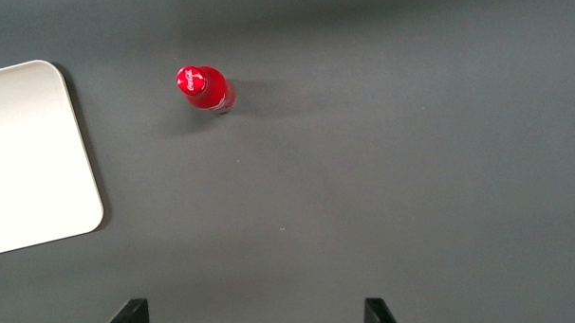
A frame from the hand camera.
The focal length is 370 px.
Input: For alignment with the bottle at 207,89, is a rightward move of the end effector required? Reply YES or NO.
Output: NO
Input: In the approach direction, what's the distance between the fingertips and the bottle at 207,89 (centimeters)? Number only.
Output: 25.8
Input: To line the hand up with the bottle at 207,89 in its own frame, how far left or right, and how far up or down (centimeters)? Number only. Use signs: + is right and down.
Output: [-6.6, -11.9]
